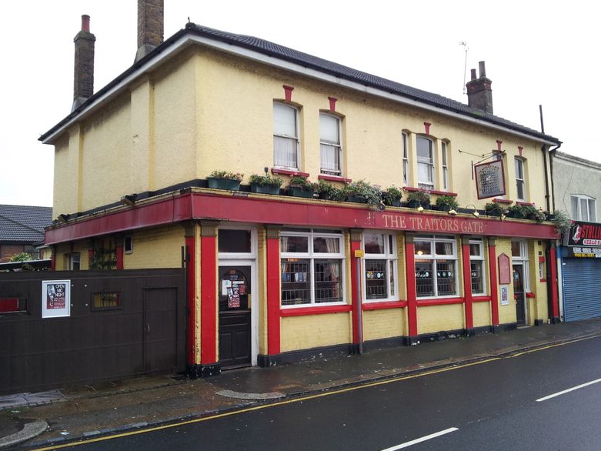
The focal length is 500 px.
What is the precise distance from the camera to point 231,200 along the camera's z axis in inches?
428

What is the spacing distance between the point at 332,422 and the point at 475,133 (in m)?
13.7

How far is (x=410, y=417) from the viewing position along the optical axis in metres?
7.43

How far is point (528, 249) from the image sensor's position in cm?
1987

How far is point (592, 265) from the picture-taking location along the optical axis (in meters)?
22.7

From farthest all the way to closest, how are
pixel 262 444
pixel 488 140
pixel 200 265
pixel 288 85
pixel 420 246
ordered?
pixel 488 140
pixel 420 246
pixel 288 85
pixel 200 265
pixel 262 444

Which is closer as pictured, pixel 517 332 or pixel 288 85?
pixel 288 85

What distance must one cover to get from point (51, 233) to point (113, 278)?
10.00 m

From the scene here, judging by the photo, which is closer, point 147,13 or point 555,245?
point 147,13

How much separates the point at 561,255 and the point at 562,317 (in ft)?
8.39

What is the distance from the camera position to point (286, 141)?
1276 cm

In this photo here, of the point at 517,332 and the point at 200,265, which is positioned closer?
the point at 200,265

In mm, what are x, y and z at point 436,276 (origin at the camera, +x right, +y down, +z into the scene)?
(4409, 1657, 16056)

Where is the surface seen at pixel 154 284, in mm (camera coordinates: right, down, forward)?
(-3090, 1244, 10500)

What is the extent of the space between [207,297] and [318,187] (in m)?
4.03

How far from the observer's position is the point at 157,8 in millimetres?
14066

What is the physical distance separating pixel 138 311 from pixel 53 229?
996 cm

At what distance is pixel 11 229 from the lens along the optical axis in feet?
122

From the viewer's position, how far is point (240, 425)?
7279 mm

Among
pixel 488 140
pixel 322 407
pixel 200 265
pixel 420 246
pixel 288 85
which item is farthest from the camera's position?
pixel 488 140

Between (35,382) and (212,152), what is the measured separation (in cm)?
564

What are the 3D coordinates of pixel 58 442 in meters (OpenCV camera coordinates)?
(-3.22, 2.88, 6.59)

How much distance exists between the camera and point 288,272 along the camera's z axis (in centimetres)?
1234
